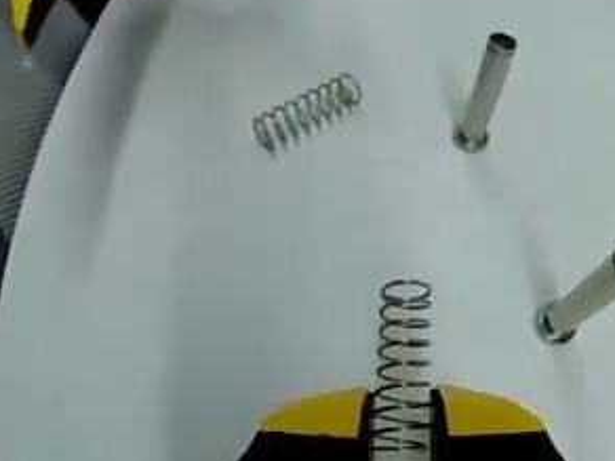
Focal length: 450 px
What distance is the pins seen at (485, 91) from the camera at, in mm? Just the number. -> 164
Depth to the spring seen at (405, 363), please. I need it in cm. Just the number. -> 14
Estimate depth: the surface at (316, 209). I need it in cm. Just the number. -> 18
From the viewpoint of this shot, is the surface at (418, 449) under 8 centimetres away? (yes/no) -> no
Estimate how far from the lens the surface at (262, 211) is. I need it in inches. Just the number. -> 7
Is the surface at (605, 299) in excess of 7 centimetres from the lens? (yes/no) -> yes
